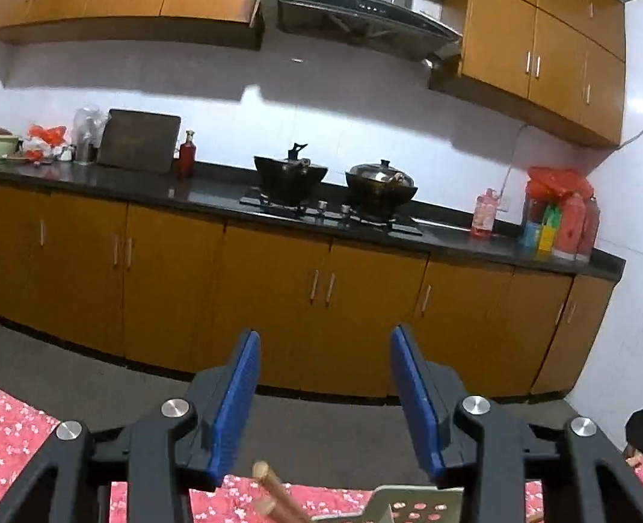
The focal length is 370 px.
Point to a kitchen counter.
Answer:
(207,194)

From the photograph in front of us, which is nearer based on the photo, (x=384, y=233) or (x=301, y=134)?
(x=384, y=233)

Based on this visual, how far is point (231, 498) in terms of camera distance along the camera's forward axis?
33.5cm

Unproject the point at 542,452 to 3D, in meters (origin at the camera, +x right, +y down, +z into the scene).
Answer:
(0.051, 0.045, 0.067)

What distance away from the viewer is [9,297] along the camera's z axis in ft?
4.079

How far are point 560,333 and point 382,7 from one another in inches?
65.84

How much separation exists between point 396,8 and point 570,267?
4.487 feet

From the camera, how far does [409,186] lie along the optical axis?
1483mm

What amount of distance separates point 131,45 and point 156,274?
4.085ft

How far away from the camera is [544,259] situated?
1.508m

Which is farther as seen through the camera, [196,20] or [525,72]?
[525,72]

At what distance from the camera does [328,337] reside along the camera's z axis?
140.4cm

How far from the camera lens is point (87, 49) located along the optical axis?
58.10 inches

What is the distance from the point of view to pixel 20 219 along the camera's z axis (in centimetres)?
115.2

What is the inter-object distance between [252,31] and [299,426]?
1.609 meters

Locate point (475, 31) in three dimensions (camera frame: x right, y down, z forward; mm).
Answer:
(681, -1006, 1307)

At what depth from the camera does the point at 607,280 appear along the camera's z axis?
1.485m

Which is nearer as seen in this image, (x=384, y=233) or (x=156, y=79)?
(x=384, y=233)
